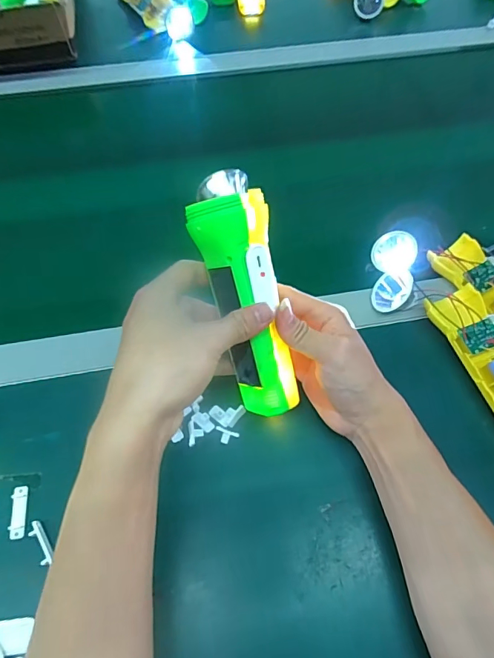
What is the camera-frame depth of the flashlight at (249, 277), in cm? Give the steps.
Opposite edges: (218, 170), (261, 416)
Actual size parallel to the image plane ≈ 18.3 cm
Apparent size = sqrt((261 - 218)^2 + (416 - 170)^2) = 250 px
Focal length ≈ 430 px
Distance from the camera = focal length * actual size / apparent size = 430 * 18.3 / 250 = 31.5 cm
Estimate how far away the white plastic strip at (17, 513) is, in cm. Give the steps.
Opposite edges: (20, 485), (15, 540)
Actual size parallel to the image plane ≈ 4.1 cm
Apparent size = sqrt((20 - 15)^2 + (540 - 485)^2) = 55 px
Distance from the camera = focal length * actual size / apparent size = 430 * 4.1 / 55 = 32.1 cm
